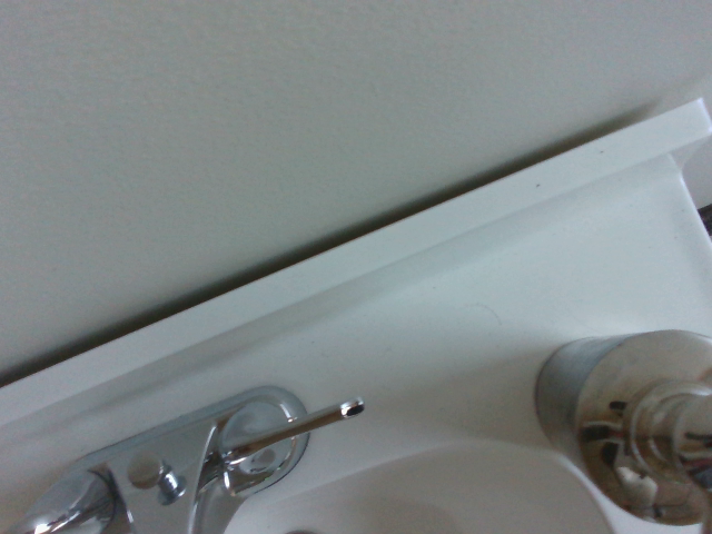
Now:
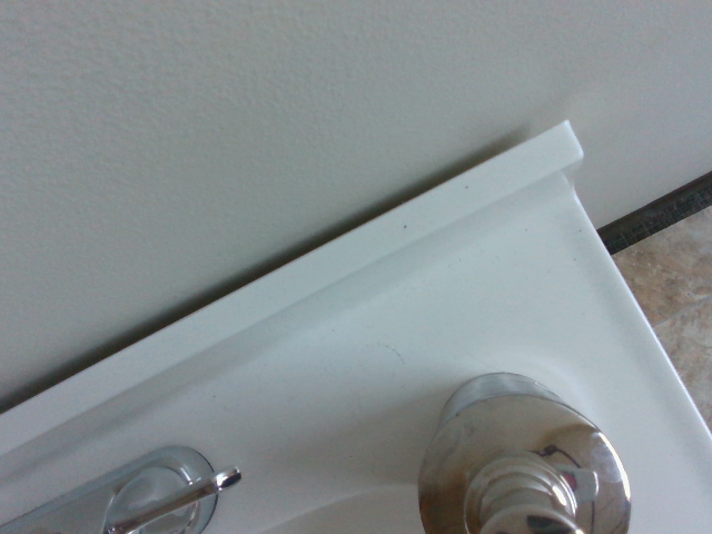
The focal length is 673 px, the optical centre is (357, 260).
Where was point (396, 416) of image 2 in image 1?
[489, 375]
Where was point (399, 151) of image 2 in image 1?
[556, 106]
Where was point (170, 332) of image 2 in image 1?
[303, 266]
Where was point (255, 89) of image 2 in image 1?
[490, 15]
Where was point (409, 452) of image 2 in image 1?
[499, 410]
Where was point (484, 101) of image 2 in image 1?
[645, 64]
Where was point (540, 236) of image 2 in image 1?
[643, 212]
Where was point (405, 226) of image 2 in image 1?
[538, 184]
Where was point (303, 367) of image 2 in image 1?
[402, 320]
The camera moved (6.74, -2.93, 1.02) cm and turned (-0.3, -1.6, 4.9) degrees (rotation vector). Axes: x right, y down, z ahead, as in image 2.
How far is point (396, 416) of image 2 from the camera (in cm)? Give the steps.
In image 1: (489, 375)
Lens distortion: small
Without the rotation = (489, 375) rotated by (0.3, 1.6, -4.9) degrees = (518, 360)
Disparity in x = 518 - 396 = 122 px
Pixels from centre = 518 - 357 = 161 px
Depth = (focal length × move right - pixels from centre × move ahead) / disparity = (673 × 6.74 - 161 × 1.02) / 122 = (4536.02 - 164.22) / 122 = 4371.8 / 122 = 35.8 cm
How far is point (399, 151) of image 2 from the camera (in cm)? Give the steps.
In image 1: (556, 106)
Lens distortion: small
Without the rotation = (556, 106) rotated by (0.3, 1.6, -4.9) degrees = (563, 84)
Disparity in x = 563 - 399 = 164 px
Pixels from centre = 563 - 357 = 206 px
Depth = (focal length × move right - pixels from centre × move ahead) / disparity = (673 × 6.74 - 206 × 1.02) / 164 = (4536.02 - 210.12) / 164 = 4325.9 / 164 = 26.4 cm
